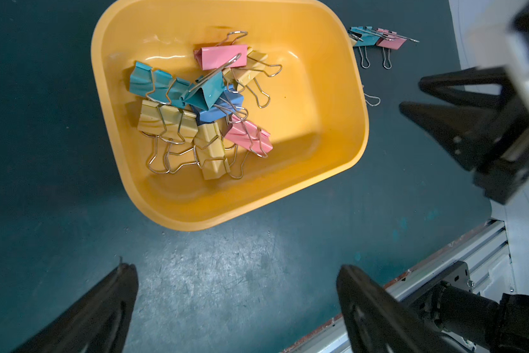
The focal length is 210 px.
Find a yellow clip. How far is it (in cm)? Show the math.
Position in the image: (214, 165)
Edge pixels: (196, 154), (224, 147)
Size in the image = √((224 − 196)² + (154 − 147)²) = 29 px
Physical size ≈ 2.8 cm
Distance from the camera = focal length × physical size / size in the image = 210 × 2.8 / 29 = 20.3 cm
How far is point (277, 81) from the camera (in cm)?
26.0
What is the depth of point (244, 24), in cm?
20.2
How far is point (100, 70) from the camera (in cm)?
13.4
